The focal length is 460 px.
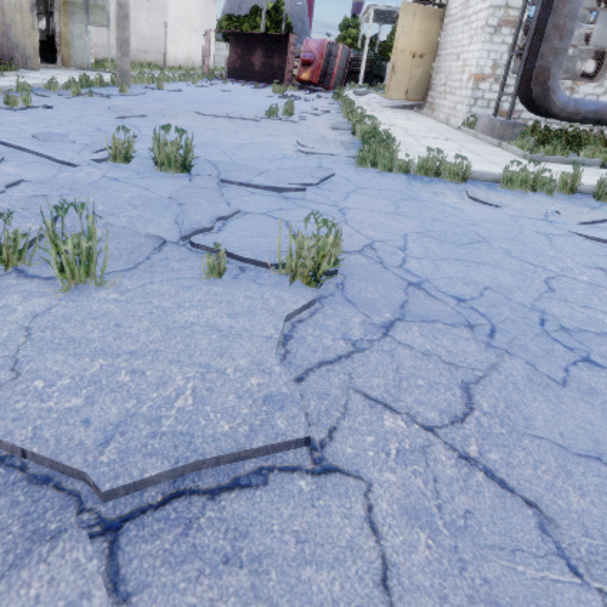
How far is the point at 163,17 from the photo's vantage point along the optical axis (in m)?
31.7

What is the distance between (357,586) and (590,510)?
877mm

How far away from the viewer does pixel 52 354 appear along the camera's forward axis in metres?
1.86

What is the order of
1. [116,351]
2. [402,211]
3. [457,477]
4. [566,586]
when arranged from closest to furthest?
[566,586]
[457,477]
[116,351]
[402,211]

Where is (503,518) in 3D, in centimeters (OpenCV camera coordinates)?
(62, 66, 160)

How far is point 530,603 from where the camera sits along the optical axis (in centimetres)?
138

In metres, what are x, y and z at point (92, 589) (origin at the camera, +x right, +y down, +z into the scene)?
(-0.49, 0.65, 1.11)

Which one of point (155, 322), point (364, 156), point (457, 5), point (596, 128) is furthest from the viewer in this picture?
point (457, 5)

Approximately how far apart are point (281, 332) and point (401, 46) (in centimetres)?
2011

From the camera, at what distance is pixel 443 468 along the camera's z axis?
1.74 m

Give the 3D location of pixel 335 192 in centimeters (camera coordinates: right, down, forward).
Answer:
(35, -127, 508)

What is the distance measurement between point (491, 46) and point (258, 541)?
1666cm

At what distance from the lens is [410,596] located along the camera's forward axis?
133 centimetres

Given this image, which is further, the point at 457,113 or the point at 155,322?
the point at 457,113

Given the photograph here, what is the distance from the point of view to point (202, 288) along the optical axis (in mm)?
2595

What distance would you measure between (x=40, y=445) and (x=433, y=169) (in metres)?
6.24

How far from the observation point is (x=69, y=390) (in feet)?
5.48

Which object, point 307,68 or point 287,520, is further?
point 307,68

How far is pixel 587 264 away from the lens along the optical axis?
396 cm

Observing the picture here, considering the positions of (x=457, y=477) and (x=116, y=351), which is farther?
(x=116, y=351)

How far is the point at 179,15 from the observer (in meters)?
34.2

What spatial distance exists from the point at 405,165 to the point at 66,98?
874 cm

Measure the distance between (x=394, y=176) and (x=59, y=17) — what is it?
23549 millimetres
